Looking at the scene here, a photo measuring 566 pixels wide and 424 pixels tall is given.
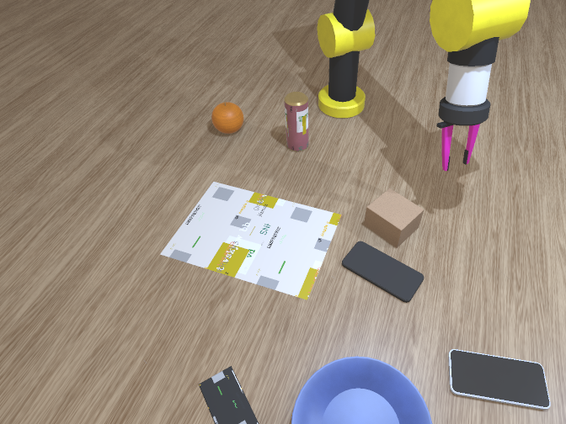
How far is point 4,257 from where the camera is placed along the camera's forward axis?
81.8cm

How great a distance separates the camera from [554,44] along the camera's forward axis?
1.281 metres

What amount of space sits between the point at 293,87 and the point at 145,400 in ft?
2.835

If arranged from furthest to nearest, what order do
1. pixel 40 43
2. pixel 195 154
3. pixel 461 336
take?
pixel 40 43, pixel 195 154, pixel 461 336

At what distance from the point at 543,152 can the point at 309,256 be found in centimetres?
63.8

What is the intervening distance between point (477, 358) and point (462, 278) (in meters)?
0.152

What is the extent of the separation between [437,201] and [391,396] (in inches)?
16.83

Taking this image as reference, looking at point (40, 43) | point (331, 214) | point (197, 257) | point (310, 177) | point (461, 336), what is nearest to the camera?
point (461, 336)

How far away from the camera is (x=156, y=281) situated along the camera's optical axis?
2.495 ft

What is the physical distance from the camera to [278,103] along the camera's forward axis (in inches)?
44.07

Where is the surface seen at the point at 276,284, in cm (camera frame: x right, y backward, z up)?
(-1.0, -73.9, -13.1)

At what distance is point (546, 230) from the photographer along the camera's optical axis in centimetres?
78.3

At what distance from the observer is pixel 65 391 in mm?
641

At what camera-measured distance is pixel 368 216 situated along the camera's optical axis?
0.790m

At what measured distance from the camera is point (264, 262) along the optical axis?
2.534 feet

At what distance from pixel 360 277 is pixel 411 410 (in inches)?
9.40

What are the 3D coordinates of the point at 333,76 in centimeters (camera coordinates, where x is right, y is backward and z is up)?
(12.5, -101.1, 33.6)

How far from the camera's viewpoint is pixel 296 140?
0.953 m

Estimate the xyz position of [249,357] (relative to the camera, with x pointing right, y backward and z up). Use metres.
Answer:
(-0.051, -0.655, -0.230)

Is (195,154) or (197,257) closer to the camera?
(197,257)

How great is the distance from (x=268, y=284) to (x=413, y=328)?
0.262 m

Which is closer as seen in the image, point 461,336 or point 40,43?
point 461,336
